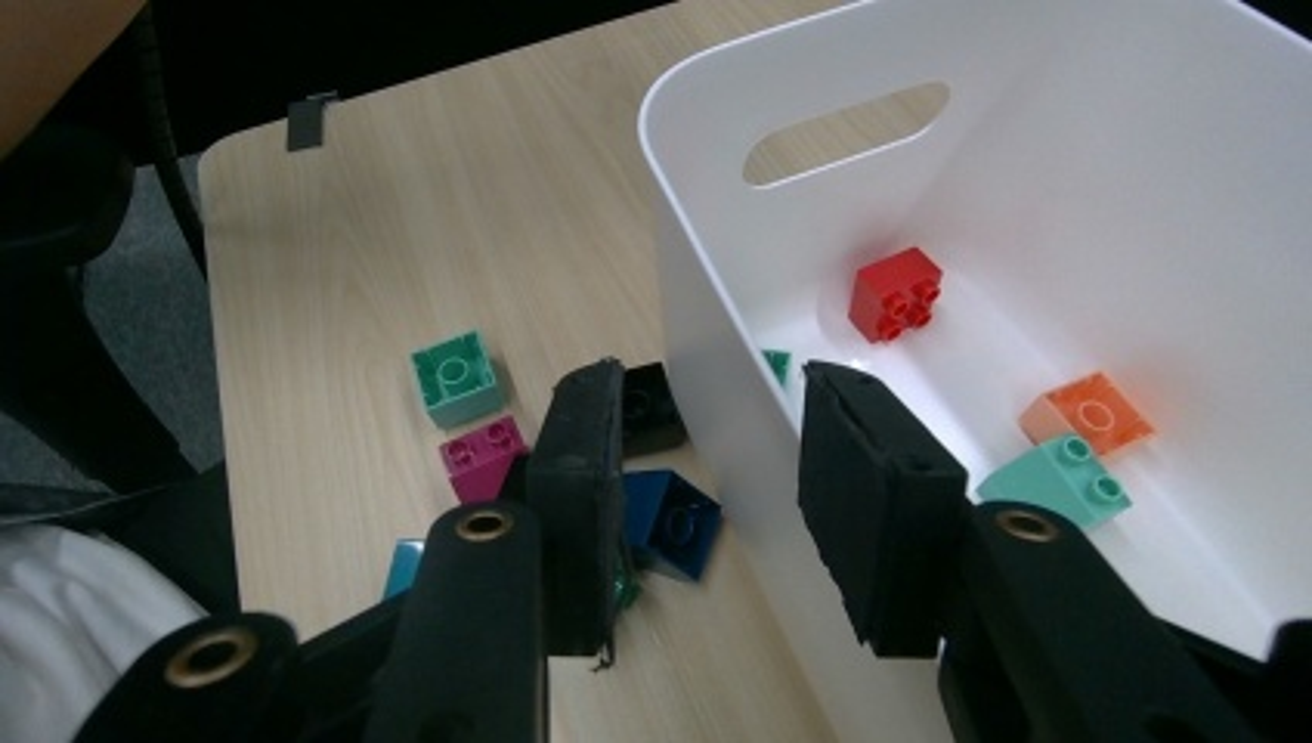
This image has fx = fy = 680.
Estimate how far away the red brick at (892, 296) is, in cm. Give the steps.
Physical span ≈ 4.0 cm
Edge pixels: (848, 314), (937, 280)
Span in pixels = sqrt((937 - 848)^2 + (314 - 280)^2) = 95 px
Distance from the camera = focal length * physical span / span in pixels = 680 * 4.0 / 95 = 28.6 cm
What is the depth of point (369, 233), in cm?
36.5
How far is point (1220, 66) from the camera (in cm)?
20.0
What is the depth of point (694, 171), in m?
0.222
